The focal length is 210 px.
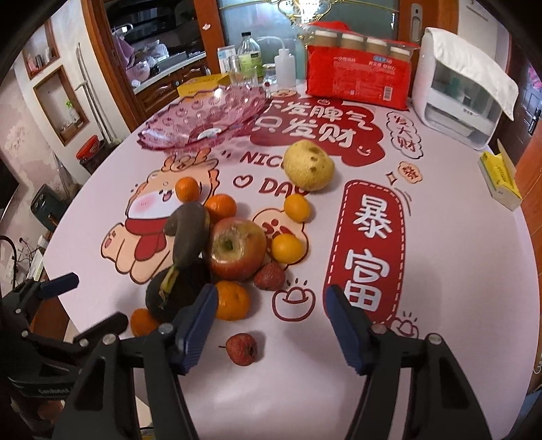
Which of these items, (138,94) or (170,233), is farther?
(138,94)

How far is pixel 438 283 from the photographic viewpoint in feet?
0.639

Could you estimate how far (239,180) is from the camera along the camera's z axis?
30.9cm

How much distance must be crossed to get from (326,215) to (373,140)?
22.3 centimetres

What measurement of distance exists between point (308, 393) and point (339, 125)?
45.4 centimetres

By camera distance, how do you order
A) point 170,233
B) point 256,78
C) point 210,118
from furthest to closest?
point 256,78 > point 210,118 > point 170,233

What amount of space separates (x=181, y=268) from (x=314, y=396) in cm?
17.8

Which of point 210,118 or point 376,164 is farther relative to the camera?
point 210,118

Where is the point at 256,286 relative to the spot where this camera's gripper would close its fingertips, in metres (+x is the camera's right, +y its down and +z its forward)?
(-0.017, 0.018, 0.077)

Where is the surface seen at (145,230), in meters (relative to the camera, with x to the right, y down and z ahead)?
(-0.196, -0.004, 0.277)

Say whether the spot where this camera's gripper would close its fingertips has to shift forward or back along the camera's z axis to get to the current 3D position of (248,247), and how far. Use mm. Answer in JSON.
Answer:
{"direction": "forward", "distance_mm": 59}

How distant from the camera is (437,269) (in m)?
0.204

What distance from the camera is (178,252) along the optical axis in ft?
0.548

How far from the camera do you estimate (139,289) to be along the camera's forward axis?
8.97 inches

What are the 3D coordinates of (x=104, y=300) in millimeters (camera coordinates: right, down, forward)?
(-249, 100, 221)

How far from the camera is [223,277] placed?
7.60 inches

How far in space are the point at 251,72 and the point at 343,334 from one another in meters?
0.716

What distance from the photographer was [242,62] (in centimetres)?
49.1

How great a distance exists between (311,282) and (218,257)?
0.103 metres

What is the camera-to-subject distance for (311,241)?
0.801 feet

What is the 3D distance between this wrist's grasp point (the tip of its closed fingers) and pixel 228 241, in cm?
7.9

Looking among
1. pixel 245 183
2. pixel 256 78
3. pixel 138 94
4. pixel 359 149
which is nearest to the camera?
pixel 245 183

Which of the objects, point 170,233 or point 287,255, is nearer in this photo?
point 287,255

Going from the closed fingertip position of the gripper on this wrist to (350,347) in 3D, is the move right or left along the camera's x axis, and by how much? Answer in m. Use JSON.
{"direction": "right", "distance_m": 0.032}

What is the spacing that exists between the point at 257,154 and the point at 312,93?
295mm

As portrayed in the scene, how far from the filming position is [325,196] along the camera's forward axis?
278mm

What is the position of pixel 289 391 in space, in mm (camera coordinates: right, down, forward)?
(17, 156, 160)
